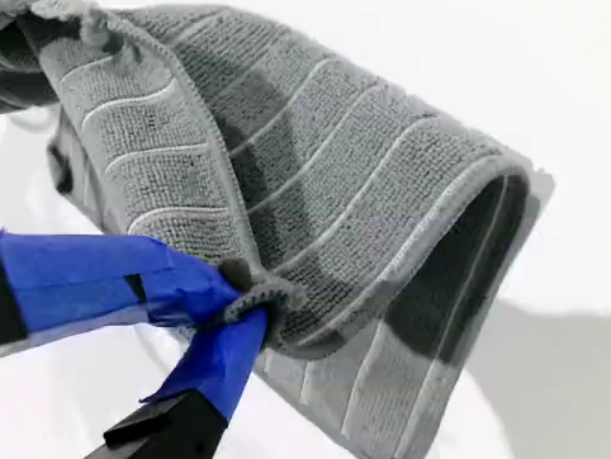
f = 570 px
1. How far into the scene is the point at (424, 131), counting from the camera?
Roughly 7 inches from the viewpoint.
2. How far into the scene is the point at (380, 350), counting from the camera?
Roughly 9 inches from the viewpoint.
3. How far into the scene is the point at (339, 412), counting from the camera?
Roughly 9 inches from the viewpoint.
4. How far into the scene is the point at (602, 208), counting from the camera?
Roughly 7 inches from the viewpoint.
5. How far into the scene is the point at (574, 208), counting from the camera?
Roughly 7 inches from the viewpoint.
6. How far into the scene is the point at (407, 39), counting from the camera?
Roughly 8 inches from the viewpoint.
